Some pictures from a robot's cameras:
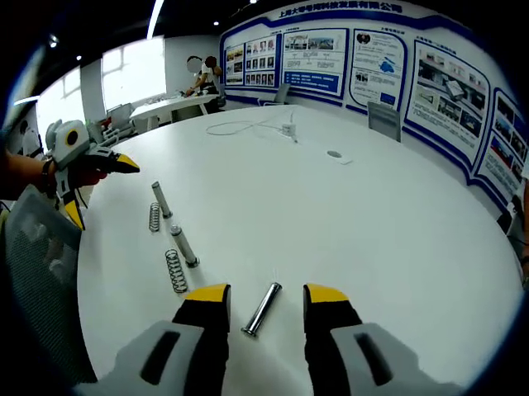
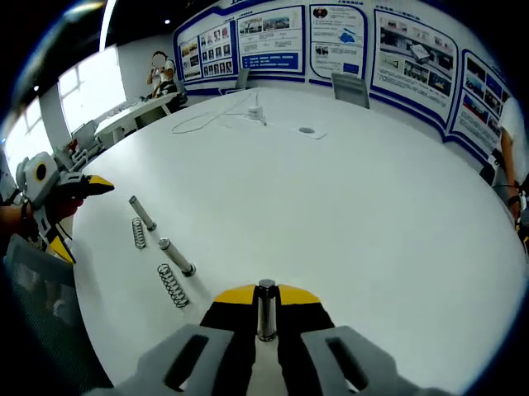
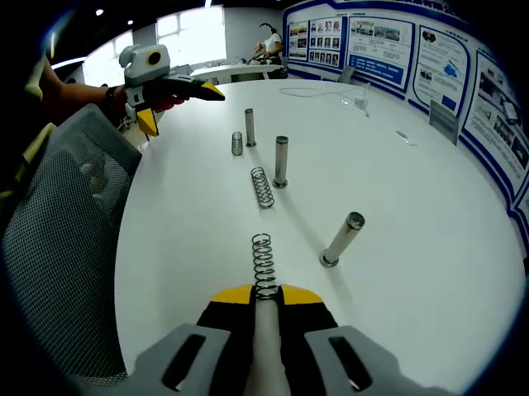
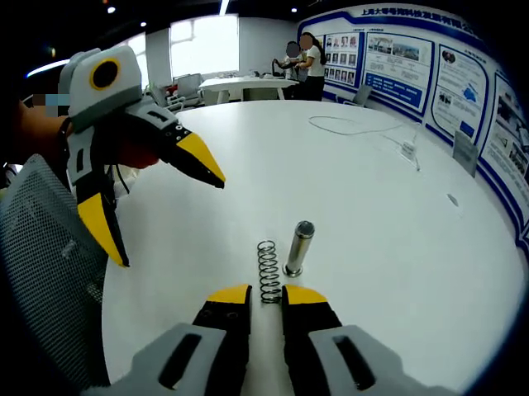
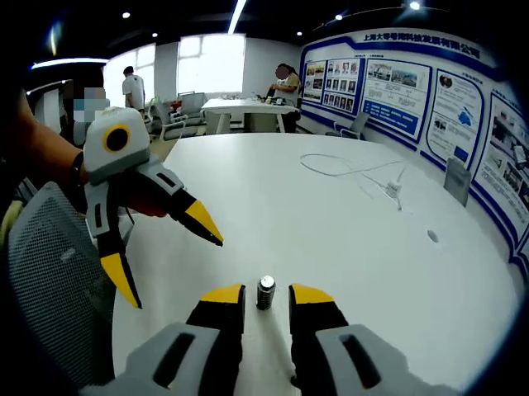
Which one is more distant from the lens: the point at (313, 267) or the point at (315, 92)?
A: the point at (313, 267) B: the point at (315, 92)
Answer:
B: the point at (315, 92)
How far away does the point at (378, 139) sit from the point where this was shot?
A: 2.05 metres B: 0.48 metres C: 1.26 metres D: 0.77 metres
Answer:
A: 2.05 metres
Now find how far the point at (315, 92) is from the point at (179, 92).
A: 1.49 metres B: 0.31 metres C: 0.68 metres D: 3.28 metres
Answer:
D: 3.28 metres
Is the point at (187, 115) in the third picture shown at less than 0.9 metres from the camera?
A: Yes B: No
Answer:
A: Yes
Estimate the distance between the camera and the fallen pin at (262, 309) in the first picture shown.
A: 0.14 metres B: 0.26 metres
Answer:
A: 0.14 metres
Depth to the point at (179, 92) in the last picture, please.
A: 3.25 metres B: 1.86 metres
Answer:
A: 3.25 metres
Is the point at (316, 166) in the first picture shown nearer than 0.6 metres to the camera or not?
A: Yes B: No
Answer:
A: Yes
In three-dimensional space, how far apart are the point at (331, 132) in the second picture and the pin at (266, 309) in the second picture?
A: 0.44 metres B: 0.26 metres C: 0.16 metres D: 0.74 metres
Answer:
A: 0.44 metres
